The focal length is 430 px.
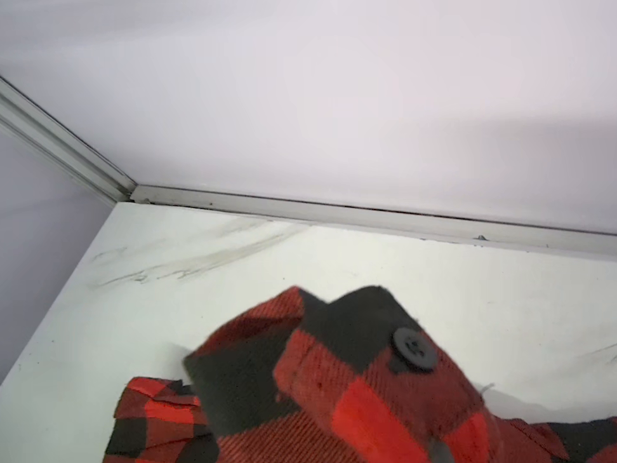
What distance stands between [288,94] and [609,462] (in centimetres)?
32.8

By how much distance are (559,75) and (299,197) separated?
1.031 feet

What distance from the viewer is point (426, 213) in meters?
0.406

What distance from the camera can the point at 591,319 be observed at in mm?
281

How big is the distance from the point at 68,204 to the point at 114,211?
0.058 metres

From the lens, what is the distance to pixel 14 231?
0.596 m

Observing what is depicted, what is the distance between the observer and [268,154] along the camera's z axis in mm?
444

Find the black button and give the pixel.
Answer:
(413, 347)

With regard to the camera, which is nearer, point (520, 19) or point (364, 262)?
point (520, 19)

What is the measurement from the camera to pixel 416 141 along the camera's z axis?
0.330 metres

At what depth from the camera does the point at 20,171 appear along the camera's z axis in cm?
59.3

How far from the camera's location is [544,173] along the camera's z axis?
292 millimetres

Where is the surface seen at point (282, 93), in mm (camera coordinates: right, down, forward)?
(-17, -103, 353)

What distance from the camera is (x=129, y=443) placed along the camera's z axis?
41.3 centimetres

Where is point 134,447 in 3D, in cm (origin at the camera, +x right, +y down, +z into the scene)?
(-14.0, 17.1, 41.3)

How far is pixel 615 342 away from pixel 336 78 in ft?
0.884

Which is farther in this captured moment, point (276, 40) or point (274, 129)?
point (274, 129)

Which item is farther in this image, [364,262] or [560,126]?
[364,262]
